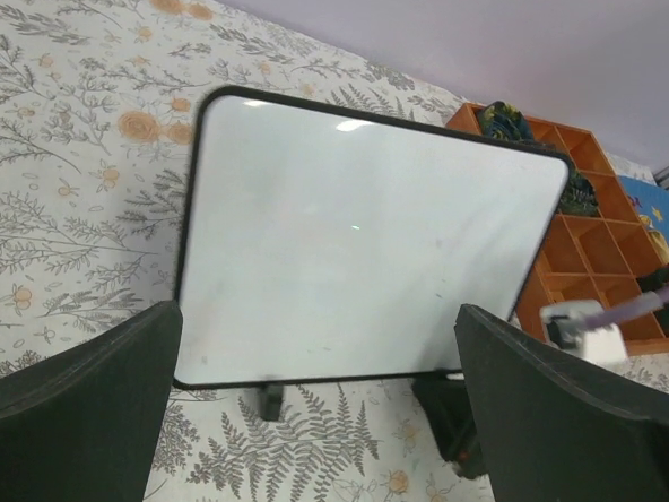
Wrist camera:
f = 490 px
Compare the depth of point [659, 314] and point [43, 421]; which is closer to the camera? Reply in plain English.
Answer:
The closer one is point [43, 421].
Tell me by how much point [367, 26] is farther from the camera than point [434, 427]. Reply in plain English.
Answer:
Approximately 23.6 centimeters.
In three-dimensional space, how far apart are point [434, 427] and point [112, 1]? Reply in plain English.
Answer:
Close to 55.5 centimeters.
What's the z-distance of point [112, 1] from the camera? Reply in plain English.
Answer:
Roughly 53.3 centimeters.
